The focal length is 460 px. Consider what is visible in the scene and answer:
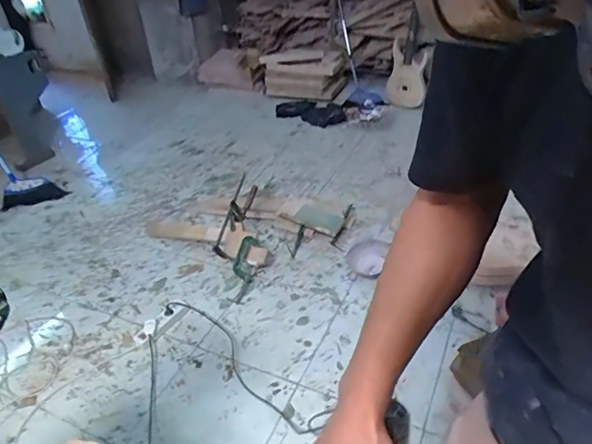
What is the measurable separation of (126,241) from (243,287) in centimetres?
64.7

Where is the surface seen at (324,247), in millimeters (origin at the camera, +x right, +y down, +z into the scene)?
(125, 109, 2009)

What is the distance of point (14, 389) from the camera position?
1.390 m

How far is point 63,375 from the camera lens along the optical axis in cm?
145.6

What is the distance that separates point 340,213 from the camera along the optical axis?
211.2 cm

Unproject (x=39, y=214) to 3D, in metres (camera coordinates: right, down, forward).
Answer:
(-1.185, -0.036, 2.136)

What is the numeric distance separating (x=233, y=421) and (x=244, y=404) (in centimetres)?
6.0

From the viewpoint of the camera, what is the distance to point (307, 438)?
1295 mm

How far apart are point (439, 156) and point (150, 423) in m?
1.257

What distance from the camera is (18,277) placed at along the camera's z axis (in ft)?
5.843

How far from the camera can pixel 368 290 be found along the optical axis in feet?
5.686

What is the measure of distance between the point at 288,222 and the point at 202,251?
394mm

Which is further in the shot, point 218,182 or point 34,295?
point 218,182

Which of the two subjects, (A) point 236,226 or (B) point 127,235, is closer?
(A) point 236,226

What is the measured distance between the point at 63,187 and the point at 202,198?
709mm

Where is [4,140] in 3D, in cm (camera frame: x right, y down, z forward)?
(-135.7, -37.8, 215.3)

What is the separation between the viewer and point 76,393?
1.421m

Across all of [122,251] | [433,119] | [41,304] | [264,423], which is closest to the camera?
[433,119]

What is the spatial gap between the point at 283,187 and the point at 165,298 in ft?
2.925

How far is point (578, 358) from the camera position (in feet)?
0.999

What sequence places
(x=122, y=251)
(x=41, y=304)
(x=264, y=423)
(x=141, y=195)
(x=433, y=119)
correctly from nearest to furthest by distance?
(x=433, y=119) < (x=264, y=423) < (x=41, y=304) < (x=122, y=251) < (x=141, y=195)

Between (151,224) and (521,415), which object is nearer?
(521,415)

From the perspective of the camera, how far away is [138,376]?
1.480m
